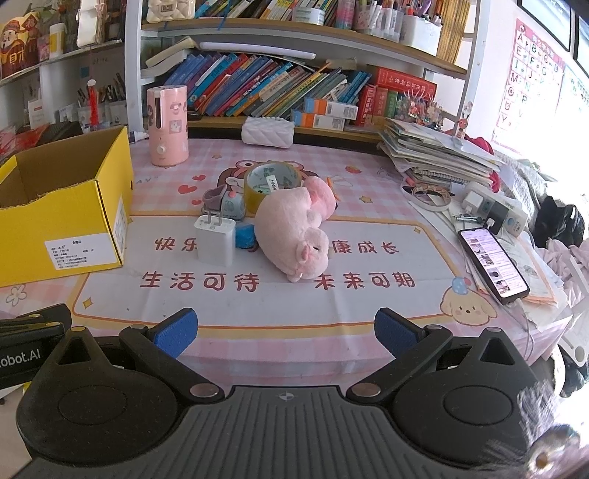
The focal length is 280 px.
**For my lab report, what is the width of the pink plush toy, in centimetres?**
8.0

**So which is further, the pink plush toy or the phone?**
phone

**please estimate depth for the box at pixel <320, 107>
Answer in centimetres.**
65.4

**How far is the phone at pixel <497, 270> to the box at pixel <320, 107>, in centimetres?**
56.6

